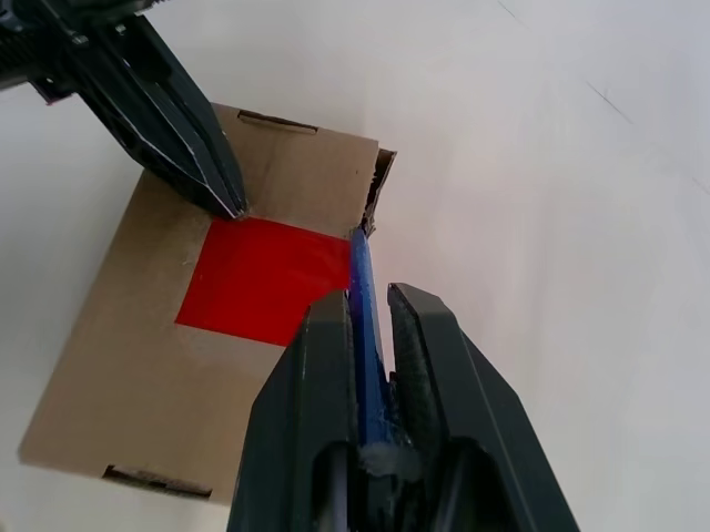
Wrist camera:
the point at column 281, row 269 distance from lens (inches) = 6.1
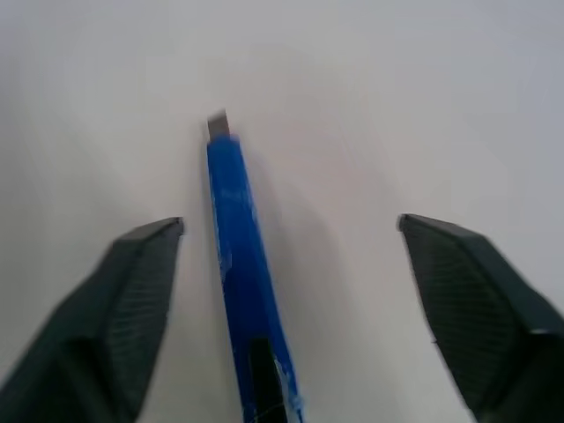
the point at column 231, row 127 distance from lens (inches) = 5.5
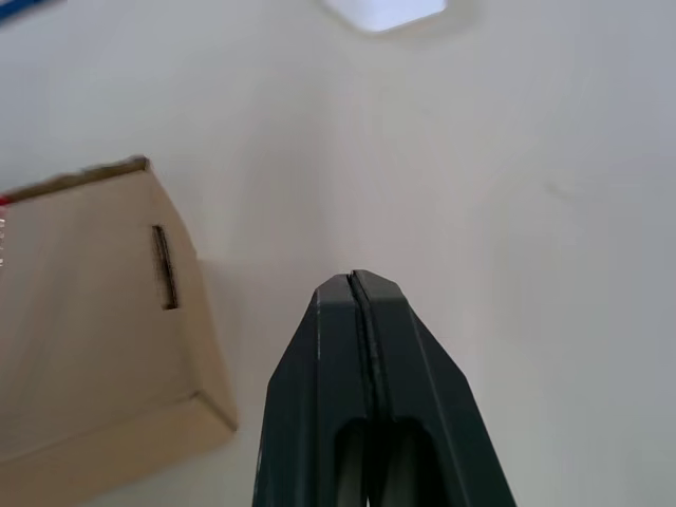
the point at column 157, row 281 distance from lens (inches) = 4.9
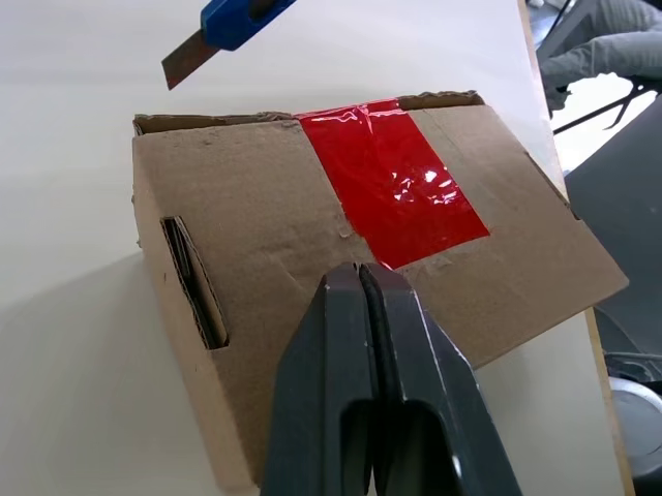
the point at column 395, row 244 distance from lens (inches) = 4.7
